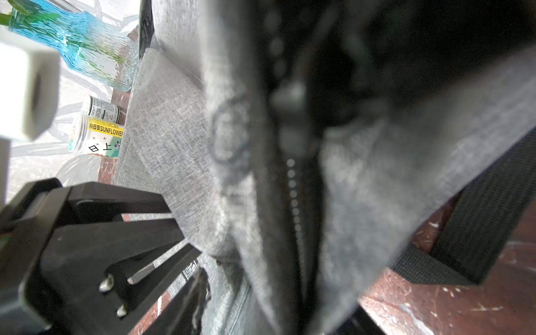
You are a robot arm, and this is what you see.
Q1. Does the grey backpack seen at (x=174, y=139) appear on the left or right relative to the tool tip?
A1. Left.

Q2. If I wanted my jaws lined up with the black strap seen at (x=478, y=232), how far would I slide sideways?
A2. 12.7 centimeters right.

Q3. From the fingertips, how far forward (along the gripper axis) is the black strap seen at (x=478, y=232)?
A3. 2.2 centimeters.

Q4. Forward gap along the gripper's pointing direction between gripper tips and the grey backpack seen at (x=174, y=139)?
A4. 5.2 centimeters.

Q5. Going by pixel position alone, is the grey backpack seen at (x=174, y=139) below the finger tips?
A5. No.

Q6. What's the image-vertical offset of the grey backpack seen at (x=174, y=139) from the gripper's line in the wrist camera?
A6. 5.0 centimeters up.

